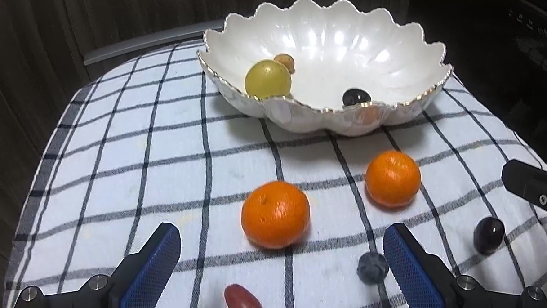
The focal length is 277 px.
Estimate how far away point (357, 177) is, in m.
0.229
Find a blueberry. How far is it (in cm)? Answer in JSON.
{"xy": [372, 268], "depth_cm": 15.7}
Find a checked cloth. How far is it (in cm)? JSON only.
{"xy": [149, 159], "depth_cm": 24.7}
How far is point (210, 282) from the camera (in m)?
0.166
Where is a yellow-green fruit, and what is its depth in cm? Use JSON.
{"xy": [268, 78], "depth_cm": 26.3}
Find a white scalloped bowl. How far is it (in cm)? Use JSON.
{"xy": [411, 55], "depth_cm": 31.7}
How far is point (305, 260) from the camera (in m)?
0.177
